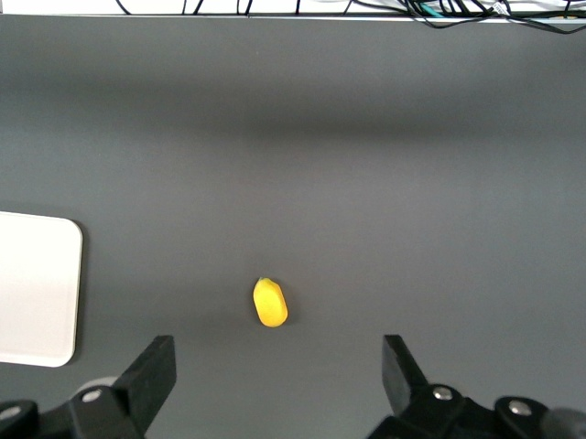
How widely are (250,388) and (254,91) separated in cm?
49.8

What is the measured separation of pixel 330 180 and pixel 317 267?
0.480 feet

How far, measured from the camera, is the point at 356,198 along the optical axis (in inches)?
23.73

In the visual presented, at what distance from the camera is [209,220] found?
1.981ft

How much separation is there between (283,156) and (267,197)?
0.234 ft

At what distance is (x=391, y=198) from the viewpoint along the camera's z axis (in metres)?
0.602

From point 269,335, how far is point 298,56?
468 mm

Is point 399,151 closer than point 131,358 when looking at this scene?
Yes

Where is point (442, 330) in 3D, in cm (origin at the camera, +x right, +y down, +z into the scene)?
(24.2, 19.1, 61.2)

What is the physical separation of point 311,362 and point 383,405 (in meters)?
0.167

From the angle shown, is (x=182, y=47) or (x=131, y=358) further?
(x=131, y=358)

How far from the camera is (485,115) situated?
602 millimetres

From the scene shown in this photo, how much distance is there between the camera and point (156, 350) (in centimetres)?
12.7

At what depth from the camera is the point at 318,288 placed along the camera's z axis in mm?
608

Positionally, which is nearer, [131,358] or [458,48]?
[458,48]

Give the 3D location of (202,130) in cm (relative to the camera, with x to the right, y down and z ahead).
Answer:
(-15.8, -14.3, 59.9)

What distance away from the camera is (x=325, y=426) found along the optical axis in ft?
2.041

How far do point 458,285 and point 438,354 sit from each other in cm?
12.1

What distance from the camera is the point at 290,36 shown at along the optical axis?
60.2 centimetres

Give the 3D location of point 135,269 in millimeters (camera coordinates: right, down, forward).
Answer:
(-271, 88, 607)

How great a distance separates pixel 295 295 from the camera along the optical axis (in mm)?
609
